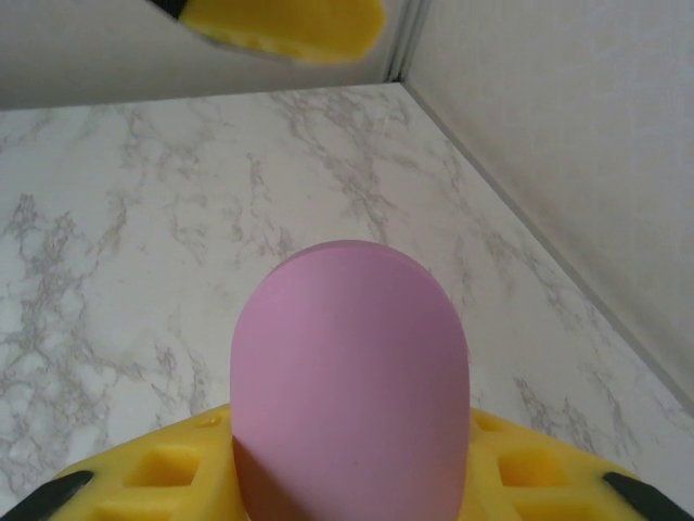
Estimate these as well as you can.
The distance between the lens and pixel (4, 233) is 43.5 centimetres.
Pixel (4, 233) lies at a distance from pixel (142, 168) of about 16.0 centimetres.
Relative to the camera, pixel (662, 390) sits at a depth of 47.4 centimetres.
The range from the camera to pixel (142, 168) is 52.8 centimetres.
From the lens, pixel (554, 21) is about 53.1 centimetres away.
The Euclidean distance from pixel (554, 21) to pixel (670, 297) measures 36.3 centimetres.
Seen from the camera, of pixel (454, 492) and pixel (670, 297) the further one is pixel (670, 297).
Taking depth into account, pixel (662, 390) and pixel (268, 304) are 56.0 centimetres apart.
